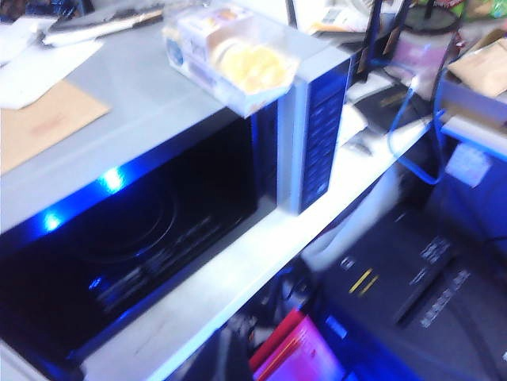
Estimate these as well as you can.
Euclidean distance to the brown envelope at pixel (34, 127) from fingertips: 322 mm.
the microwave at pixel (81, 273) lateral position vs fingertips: 228 mm left.
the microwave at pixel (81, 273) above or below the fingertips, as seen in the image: Above.
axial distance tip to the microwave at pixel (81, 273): 297 mm.
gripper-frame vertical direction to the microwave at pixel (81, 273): Down.
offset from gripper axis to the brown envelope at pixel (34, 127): 200 mm left, then 30 mm down.
